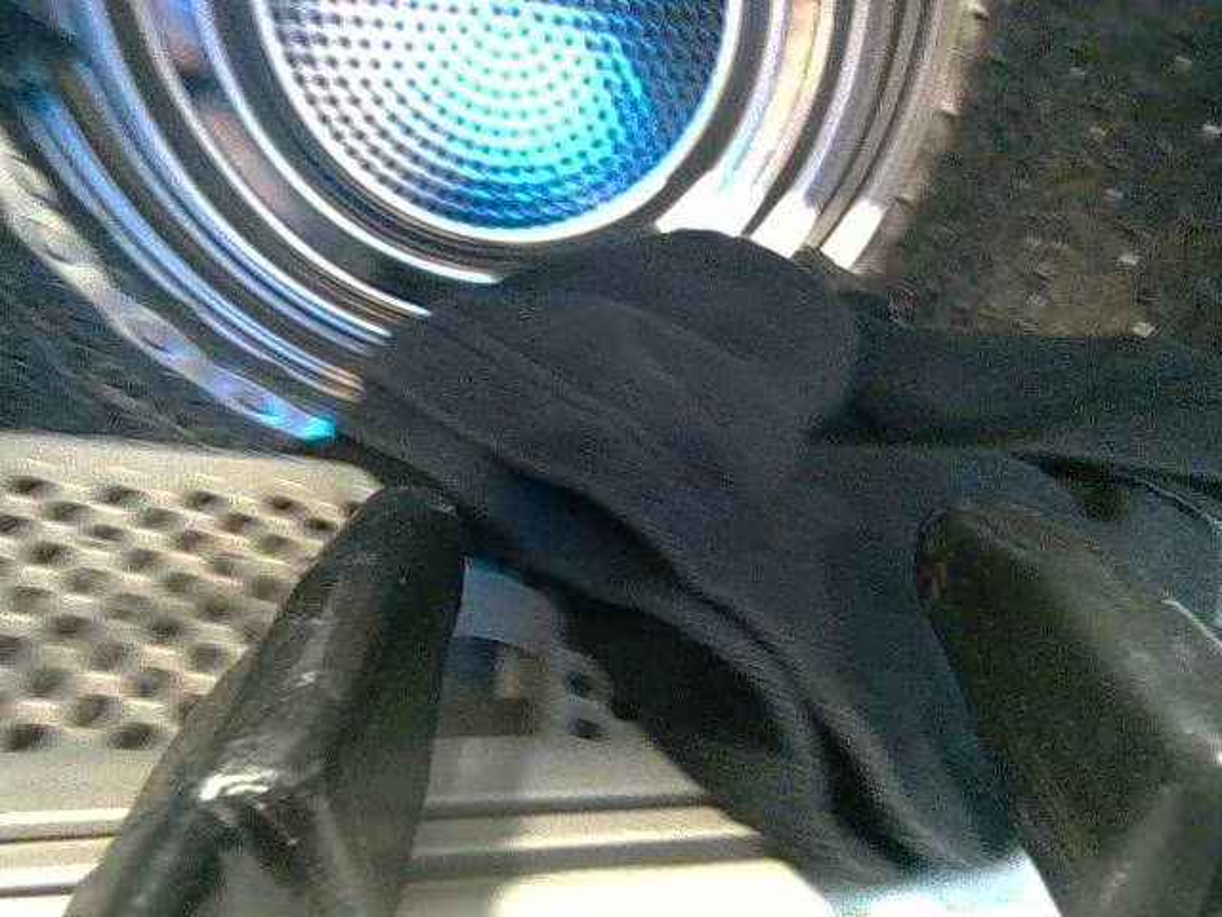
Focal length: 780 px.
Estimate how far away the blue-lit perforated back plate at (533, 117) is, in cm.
56.4
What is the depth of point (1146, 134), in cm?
35.2
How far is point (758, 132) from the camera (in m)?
0.578
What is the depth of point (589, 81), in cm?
56.7
